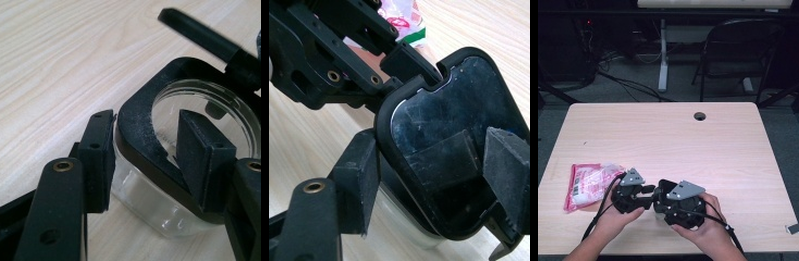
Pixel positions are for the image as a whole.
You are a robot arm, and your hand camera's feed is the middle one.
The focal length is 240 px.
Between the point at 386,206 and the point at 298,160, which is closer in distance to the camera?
the point at 386,206

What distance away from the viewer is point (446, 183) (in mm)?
121

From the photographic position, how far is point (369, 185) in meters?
0.084

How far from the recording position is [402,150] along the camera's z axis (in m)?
0.110

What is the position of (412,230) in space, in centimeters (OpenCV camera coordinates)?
(1.0, 8.1, 19.1)

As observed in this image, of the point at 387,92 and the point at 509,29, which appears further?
the point at 509,29

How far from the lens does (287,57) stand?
0.102m

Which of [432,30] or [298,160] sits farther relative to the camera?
[432,30]

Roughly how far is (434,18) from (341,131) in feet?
0.728

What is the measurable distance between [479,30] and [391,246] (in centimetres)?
29.8

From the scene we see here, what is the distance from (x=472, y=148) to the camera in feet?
0.388

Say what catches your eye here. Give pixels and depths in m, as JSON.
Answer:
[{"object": "raised lid", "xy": [449, 109], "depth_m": 0.124}]

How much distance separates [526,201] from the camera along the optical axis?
6.5 cm

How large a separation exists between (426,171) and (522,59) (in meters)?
0.263

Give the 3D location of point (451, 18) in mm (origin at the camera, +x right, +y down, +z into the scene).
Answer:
(76, -165, 341)

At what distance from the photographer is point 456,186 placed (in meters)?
0.122

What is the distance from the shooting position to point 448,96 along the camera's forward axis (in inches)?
4.87

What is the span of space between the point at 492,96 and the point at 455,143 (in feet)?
0.100
